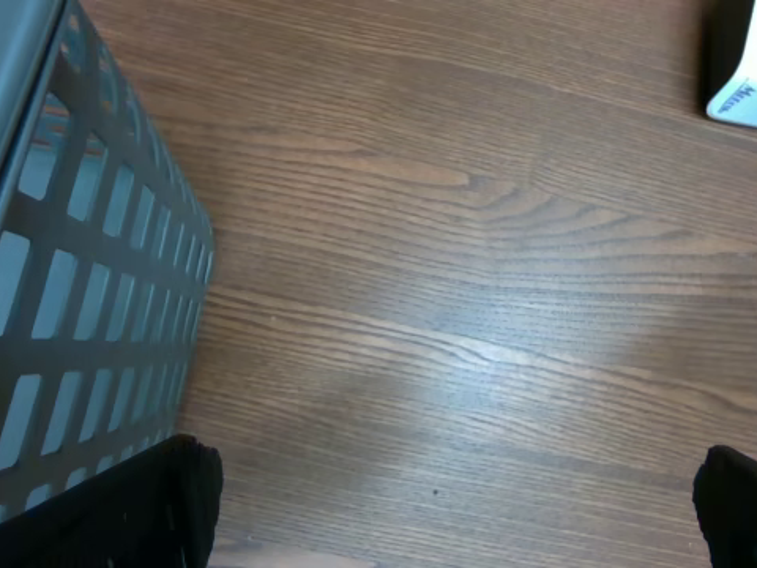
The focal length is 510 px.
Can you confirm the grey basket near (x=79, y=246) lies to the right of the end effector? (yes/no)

No.

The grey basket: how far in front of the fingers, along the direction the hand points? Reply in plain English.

I'd say 73 millimetres.

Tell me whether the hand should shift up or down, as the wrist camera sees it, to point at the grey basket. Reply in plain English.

Up, as the camera sees it.

